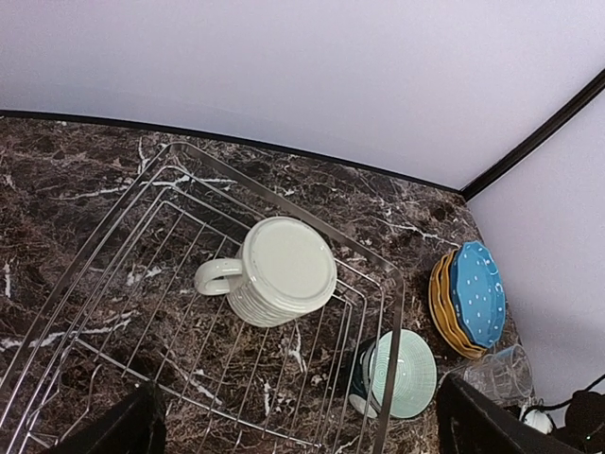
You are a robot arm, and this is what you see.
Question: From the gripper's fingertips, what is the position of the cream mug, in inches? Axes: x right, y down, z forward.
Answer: [-0.6, -0.3, 7.9]

